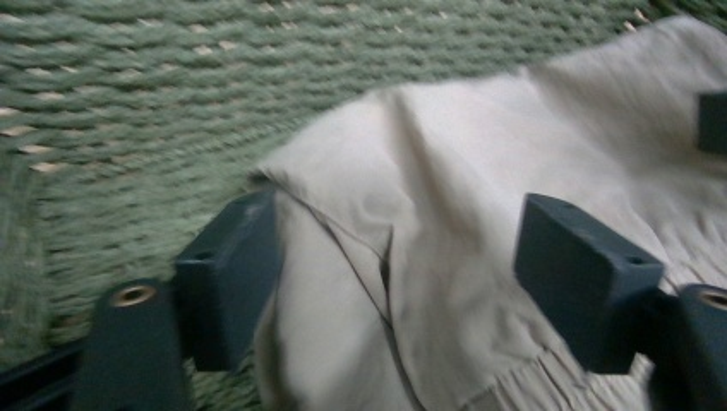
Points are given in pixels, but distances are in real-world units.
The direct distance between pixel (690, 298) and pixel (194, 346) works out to 8.8 cm.
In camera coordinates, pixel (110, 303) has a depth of 6.7 cm.
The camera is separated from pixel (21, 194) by 12.9 cm.
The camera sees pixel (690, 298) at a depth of 6.0 cm.
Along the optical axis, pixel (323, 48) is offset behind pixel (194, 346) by 9.3 cm.
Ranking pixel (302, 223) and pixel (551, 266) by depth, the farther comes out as pixel (302, 223).
